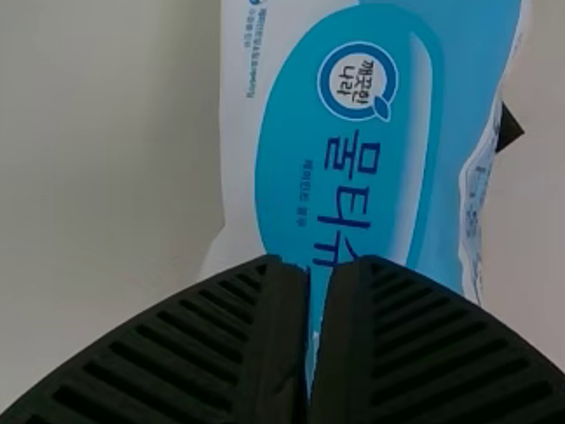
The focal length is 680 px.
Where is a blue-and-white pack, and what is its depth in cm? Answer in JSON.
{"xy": [358, 129], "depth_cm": 17.0}
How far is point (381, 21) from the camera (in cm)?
17.0
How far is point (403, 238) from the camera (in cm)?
16.9
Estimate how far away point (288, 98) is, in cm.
17.4
